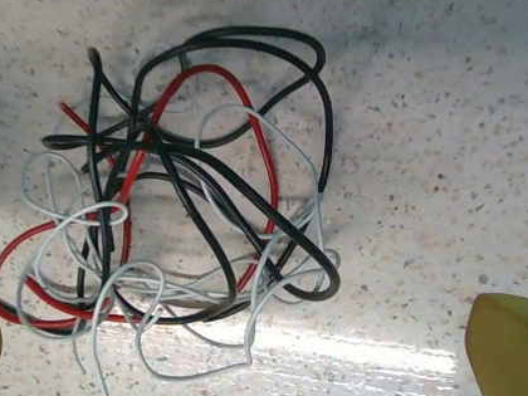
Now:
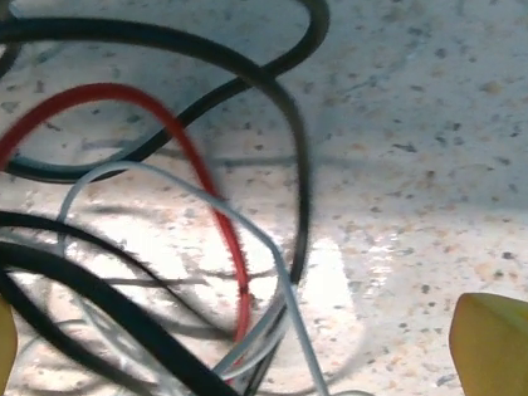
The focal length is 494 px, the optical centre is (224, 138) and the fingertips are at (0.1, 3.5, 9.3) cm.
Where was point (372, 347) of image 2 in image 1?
[360, 237]
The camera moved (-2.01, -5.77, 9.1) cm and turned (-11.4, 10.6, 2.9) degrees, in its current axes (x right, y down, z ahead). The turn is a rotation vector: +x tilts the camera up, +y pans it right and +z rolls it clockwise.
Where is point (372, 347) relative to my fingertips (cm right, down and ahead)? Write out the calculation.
Same point in image 1: (360, 237)
Lens distortion: small
With the camera's turn undone = (360, 237) rotated by (11.4, -10.6, -2.9) degrees = (266, 131)
Shift in y = 131 − 347 = -216 px
Pixels from centre = 131 − 138 = -7 px
Depth = (focal length × move down − pixels from centre × move ahead) ÷ shift = (494 × (-5.77) − (-7) × 9.1) ÷ (-216) = (-2850.38 − (-63.7)) ÷ (-216) = -2786.68 ÷ (-216) = 12.9 cm
Right of the camera = (x − centre x) × depth ÷ focal length = (372 − 224) × 12.9 ÷ 494 = 3.9 cm
Down from the camera = (y − centre y) × depth ÷ focal length = (347 − 138) × 12.9 ÷ 494 = 5.5 cm
Offset = (right, down, depth) − fingertips = (3.9, 5.5, 12.9) − (0.1, 3.5, 9.3) = (3.8, 2.0, 3.6) cm
Between the fingers? no
